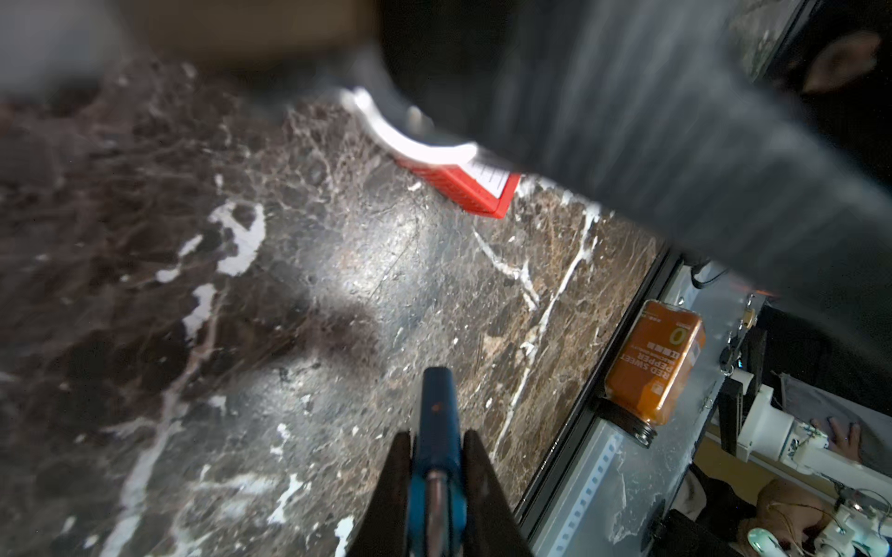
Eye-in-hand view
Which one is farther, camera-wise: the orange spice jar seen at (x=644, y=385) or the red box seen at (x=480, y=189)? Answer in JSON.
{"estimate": "orange spice jar"}
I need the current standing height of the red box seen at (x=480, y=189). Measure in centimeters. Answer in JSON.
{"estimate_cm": 2.1}
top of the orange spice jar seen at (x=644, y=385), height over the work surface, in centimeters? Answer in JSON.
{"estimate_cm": 4.2}
